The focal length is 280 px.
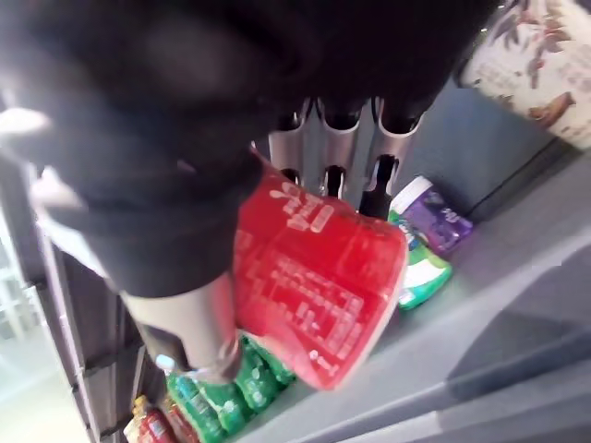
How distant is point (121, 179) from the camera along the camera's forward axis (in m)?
0.048

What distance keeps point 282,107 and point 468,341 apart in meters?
0.148

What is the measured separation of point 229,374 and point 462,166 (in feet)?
0.909

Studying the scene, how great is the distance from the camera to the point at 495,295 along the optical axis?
154 mm

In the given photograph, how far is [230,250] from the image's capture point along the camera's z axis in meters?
0.071

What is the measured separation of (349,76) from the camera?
0.061 meters

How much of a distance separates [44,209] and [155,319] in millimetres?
35

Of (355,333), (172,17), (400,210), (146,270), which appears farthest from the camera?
(400,210)

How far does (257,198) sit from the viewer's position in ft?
0.322

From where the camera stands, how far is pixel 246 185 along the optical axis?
0.061 meters

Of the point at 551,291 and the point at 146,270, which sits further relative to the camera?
the point at 551,291

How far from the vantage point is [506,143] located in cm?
23.2

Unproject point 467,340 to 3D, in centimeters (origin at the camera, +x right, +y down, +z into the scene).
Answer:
(9.2, 5.5, 14.2)

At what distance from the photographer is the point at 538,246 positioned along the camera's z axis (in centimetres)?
15.5

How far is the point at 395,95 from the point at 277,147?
0.201 ft

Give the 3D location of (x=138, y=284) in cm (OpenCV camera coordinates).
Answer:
(-3.4, 1.2, 6.4)

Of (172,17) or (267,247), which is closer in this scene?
(172,17)

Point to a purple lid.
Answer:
(434, 216)
